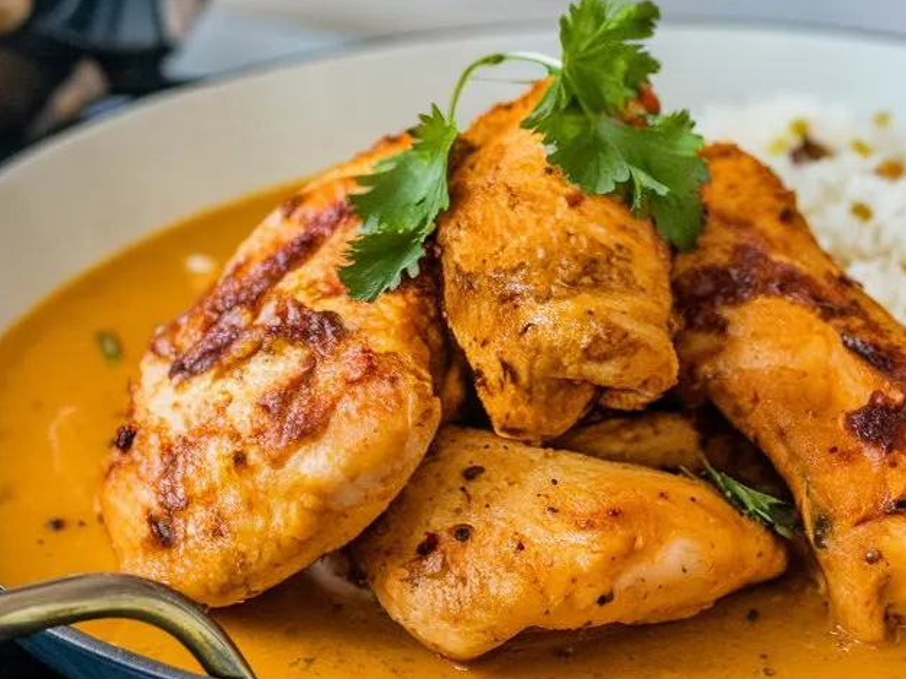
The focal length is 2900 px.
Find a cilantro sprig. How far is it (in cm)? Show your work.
Pixel: (569, 135)
Endpoints: (348, 248), (682, 110)
Span in the image = √((682 - 348)² + (248 - 110)²) = 361 px
True span ≈ 7.6 cm
Depth = focal length · true span / span in the image = 2900 · 7.6 / 361 = 61.1 cm
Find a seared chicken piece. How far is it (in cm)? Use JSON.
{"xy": [857, 420], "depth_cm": 58.4}
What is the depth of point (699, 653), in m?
0.579
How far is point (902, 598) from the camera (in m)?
0.573
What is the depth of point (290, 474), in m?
0.557
